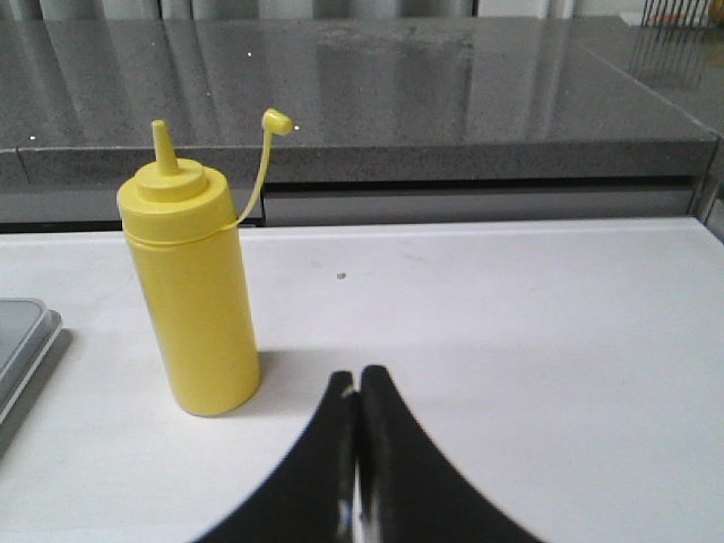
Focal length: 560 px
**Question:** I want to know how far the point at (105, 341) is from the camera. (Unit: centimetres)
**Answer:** 45.2 cm.

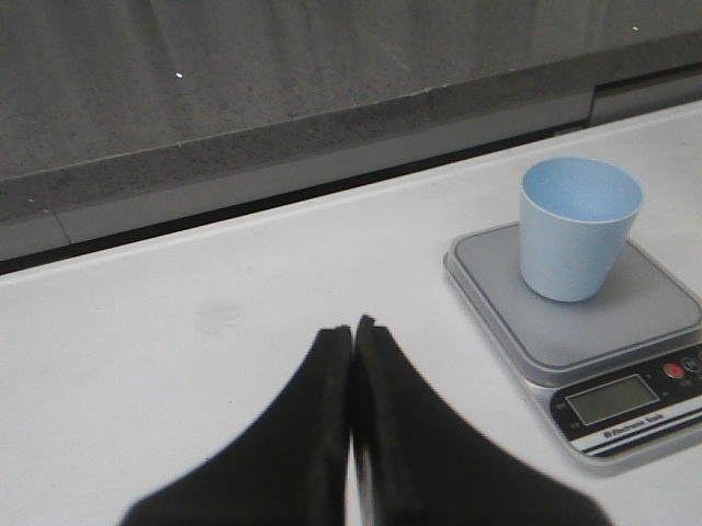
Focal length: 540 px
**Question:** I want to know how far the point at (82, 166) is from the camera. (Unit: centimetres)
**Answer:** 47.4 cm.

